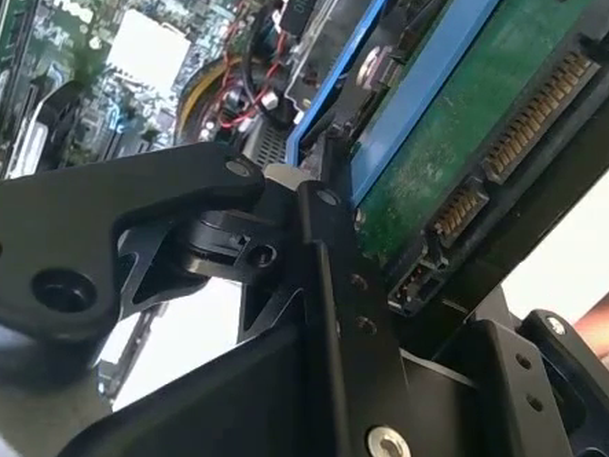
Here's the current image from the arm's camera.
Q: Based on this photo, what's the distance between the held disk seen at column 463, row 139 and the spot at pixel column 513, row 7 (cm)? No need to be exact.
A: Around 3 cm, point to point.
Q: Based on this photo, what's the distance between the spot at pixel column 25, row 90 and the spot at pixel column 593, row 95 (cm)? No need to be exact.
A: Around 40 cm, point to point.
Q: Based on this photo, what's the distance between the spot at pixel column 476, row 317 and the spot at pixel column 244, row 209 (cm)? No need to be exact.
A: Around 5 cm, point to point.
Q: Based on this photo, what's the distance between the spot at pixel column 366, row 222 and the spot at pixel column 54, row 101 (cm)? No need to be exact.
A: Around 29 cm, point to point.
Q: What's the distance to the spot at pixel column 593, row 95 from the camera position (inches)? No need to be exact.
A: Somewhere near 3 in.
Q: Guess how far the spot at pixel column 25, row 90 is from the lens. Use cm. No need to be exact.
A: Roughly 40 cm.
